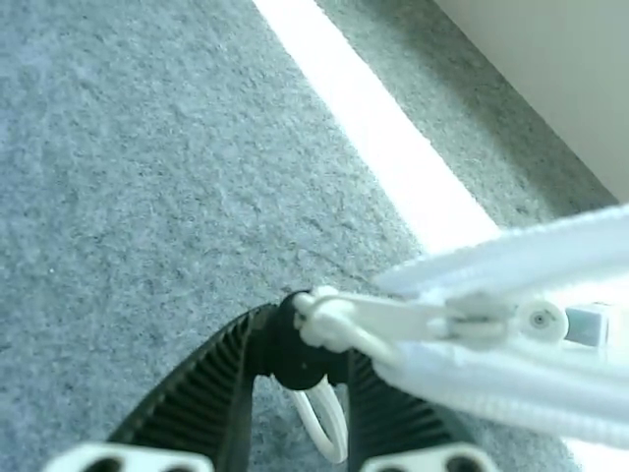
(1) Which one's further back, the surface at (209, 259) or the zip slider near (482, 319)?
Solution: the surface at (209, 259)
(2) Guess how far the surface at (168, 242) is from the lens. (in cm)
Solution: ~21.4 cm
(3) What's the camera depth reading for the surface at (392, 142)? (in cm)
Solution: ~32.6 cm
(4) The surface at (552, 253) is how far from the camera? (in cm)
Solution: ~7.8 cm
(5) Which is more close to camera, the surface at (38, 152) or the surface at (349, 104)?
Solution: the surface at (38, 152)
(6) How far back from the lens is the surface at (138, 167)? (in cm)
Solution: ~22.9 cm
